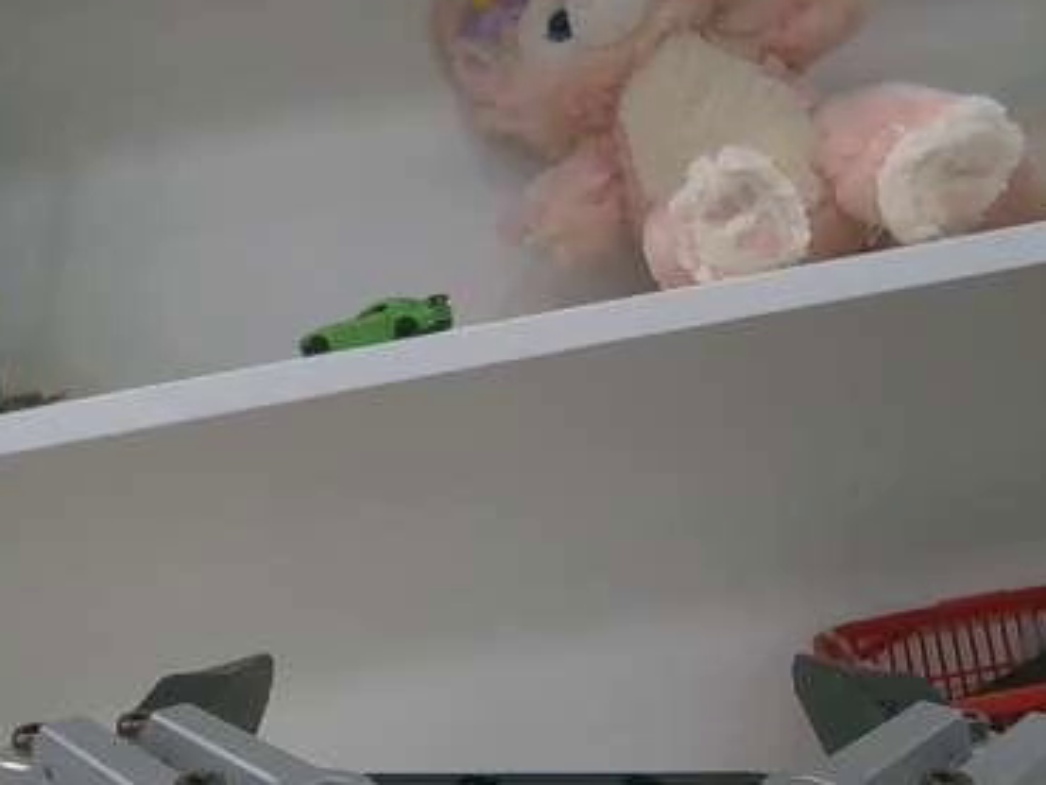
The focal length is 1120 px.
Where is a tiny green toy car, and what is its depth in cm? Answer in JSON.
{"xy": [381, 321], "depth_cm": 57.2}
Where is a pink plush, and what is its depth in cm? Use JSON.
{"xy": [701, 77], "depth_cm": 61.8}
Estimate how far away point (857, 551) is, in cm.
74.0
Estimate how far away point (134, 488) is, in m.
0.737
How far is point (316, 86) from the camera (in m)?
0.725
